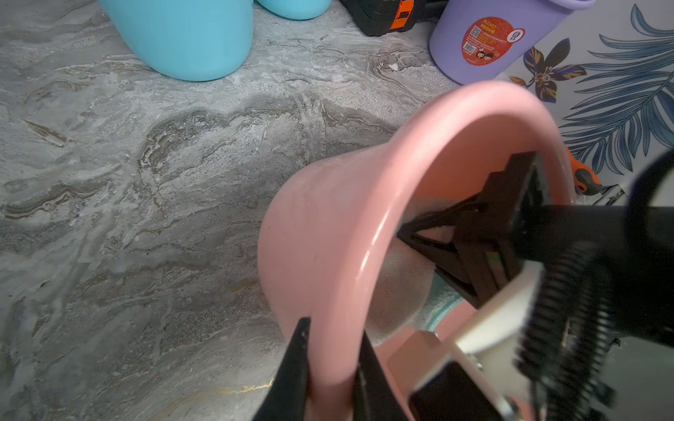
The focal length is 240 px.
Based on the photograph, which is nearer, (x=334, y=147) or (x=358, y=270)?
(x=358, y=270)

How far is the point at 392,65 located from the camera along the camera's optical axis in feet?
1.405

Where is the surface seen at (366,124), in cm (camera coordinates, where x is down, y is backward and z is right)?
(-11.0, -36.7, 5.2)

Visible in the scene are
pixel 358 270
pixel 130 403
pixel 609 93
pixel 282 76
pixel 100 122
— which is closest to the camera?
pixel 358 270

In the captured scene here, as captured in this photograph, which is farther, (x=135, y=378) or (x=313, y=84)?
(x=313, y=84)

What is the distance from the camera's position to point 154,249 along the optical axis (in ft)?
0.797

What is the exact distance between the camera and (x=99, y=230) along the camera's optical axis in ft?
0.779

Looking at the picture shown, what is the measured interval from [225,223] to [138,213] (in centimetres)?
8.7

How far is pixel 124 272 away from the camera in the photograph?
232 mm

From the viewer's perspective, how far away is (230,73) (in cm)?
32.8

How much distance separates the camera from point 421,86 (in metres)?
0.433

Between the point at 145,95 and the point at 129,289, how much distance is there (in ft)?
0.688

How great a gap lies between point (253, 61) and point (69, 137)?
9.04 inches

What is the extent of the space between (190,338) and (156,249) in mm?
90

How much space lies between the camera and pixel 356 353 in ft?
0.237

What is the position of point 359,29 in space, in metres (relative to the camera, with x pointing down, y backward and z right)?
(-0.293, -0.435, 0.049)

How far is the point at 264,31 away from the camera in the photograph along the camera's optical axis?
14.53 inches
